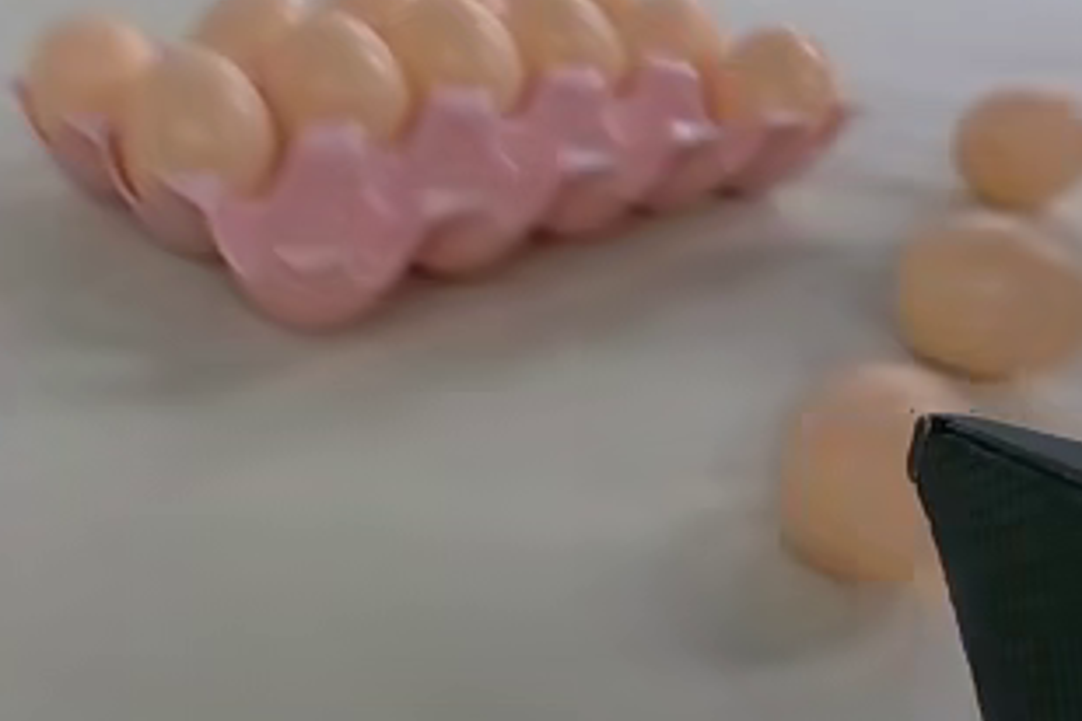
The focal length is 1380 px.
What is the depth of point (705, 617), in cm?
23.4
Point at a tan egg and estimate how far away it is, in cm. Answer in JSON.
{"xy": [996, 302], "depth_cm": 30.7}
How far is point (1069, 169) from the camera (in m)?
0.394
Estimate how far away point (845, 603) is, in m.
0.242
